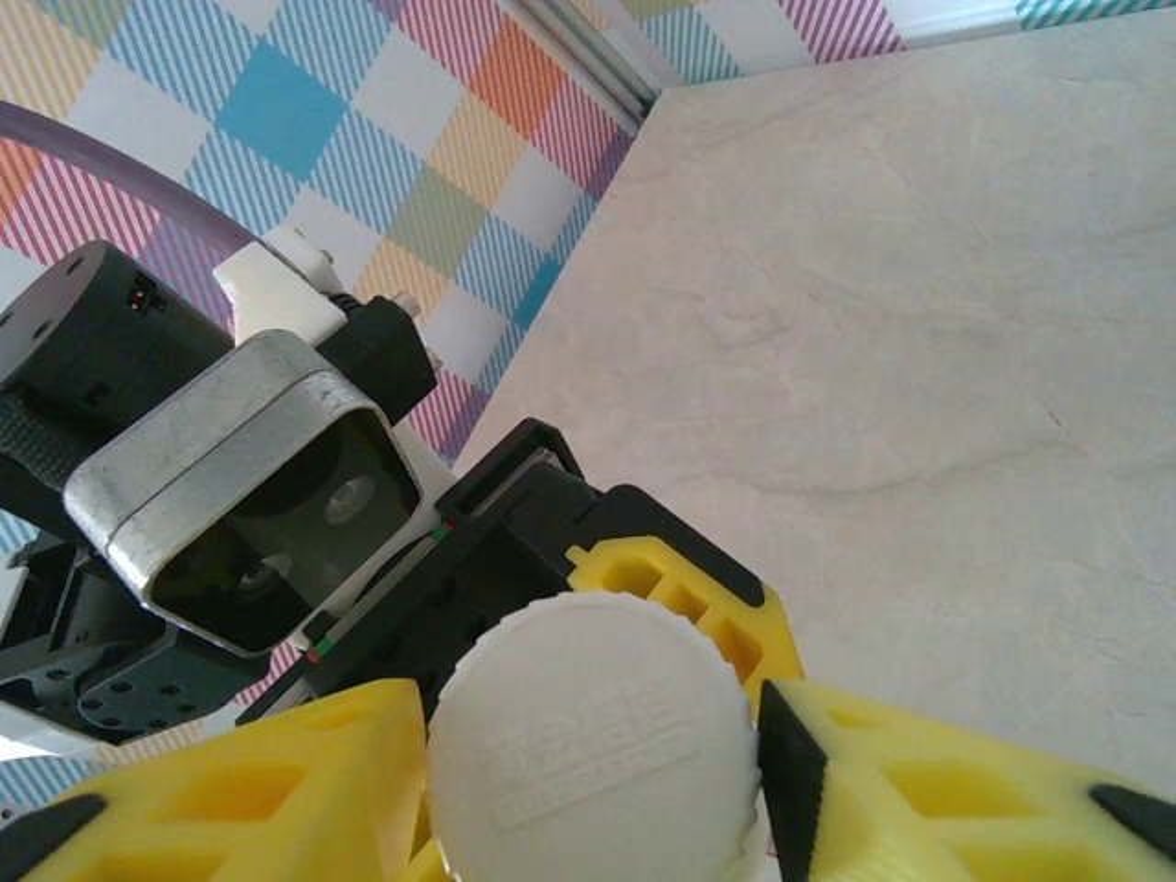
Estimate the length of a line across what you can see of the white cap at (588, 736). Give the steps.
Real size ≈ 3.9 cm
Opposite edges: (430, 736), (756, 736)
Size in pixels = 756 − 430 = 326 px
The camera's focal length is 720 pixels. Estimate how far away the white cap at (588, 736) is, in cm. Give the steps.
Depth = focal length × real size / size in pixels = 720 × 3.9 / 326 = 8.6 cm
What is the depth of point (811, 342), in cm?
49.8
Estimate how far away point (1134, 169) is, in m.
0.39
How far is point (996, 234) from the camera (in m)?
0.43
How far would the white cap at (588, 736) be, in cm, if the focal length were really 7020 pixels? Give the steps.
Depth = focal length × real size / size in pixels = 7020 × 3.9 / 326 = 84.0 cm
